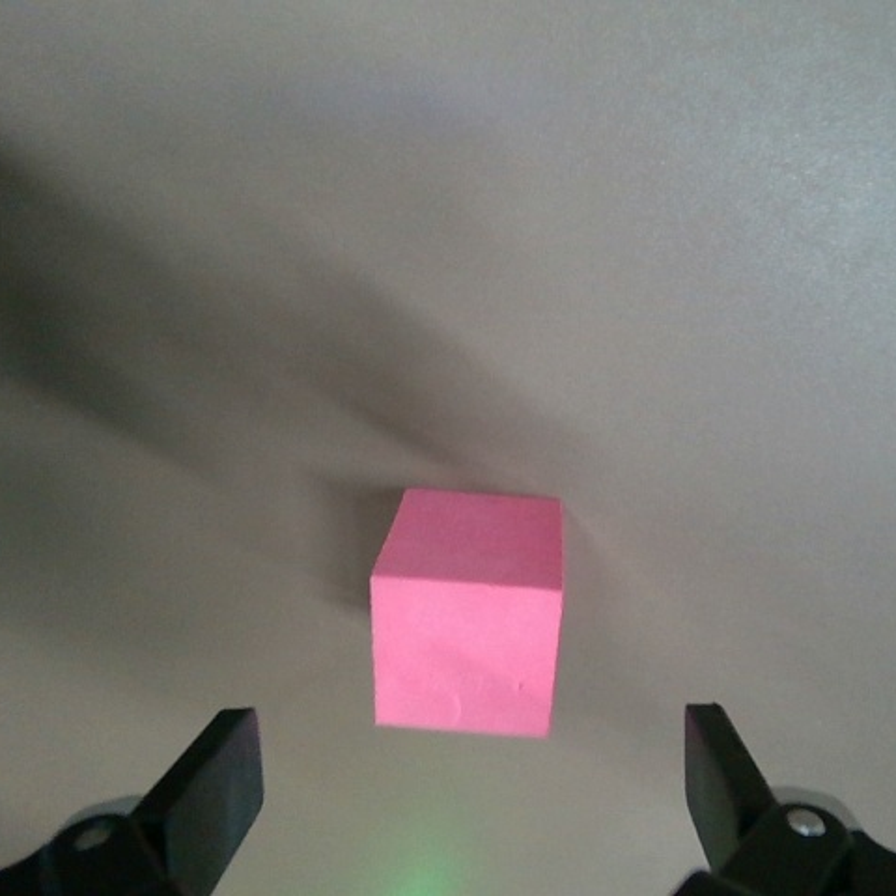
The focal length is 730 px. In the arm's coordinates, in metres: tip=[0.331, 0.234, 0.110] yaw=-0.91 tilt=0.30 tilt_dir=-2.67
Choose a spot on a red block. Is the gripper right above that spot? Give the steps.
Red block: at (469, 633)
Going straight down, the gripper lands at: (496, 556)
Offset right in the picture ≈ -0.008 m
Offset up in the picture ≈ -0.020 m
Picture right, in the arm's axes = (cos(yaw), sin(yaw)) = (cos(-0.91), sin(-0.91)) = (0.614, -0.790)
Picture up, in the arm's axes = (-sin(yaw), cos(yaw)) = (0.790, 0.614)
Move = offset right * picture right + offset up * picture up = -0.008 * (0.614, -0.790) + (-0.020) * (0.790, 0.614) = (-0.021, -0.006) m
Target = tip + move = (0.331, 0.234) + (-0.021, -0.006) = (0.310, 0.228) m
Distance to move = sqrt((-0.021)^2 + (-0.006)^2) = 0.022 m
Lined up (within 0.02 m)? 0.022 >= 0.02, so no
